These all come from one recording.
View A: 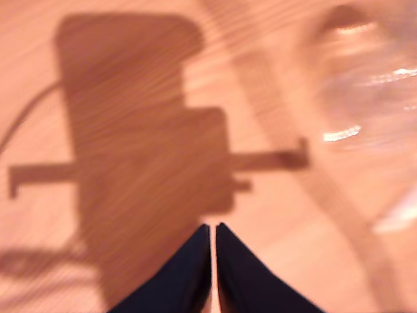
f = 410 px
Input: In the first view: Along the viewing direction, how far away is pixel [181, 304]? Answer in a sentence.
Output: Looking through the camera, pixel [181, 304] is about 8.4 centimeters away.
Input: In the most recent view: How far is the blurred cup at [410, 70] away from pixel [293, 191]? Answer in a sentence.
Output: Taking depth into account, the blurred cup at [410, 70] and pixel [293, 191] are 12.0 centimeters apart.
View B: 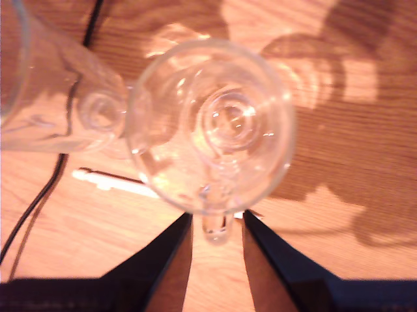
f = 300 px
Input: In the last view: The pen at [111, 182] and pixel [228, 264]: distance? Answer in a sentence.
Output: distance from the pen at [111, 182] to pixel [228, 264] is roughly 11.3 centimeters
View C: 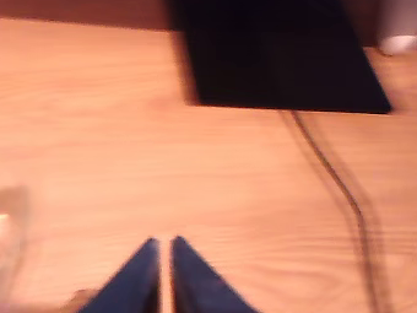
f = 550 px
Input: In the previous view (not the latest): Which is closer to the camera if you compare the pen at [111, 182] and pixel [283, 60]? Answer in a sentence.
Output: In the depth comparison of the pen at [111, 182] and pixel [283, 60], the closer one is pixel [283, 60].
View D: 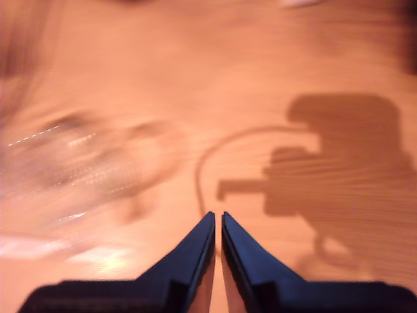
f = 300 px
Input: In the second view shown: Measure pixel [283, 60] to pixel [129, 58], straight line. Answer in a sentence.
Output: A straight line from pixel [283, 60] to pixel [129, 58] would be 11.2 centimeters long.
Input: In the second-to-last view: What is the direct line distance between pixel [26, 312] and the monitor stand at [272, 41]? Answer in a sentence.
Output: Between pixel [26, 312] and the monitor stand at [272, 41], the distance is 32.6 centimeters.
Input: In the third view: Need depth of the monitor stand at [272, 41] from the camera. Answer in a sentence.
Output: Along the camera's viewing axis, the monitor stand at [272, 41] is 51.3 centimeters out.
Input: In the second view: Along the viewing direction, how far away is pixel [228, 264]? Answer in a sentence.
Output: Along the camera's viewing axis, pixel [228, 264] is 23.3 centimeters out.
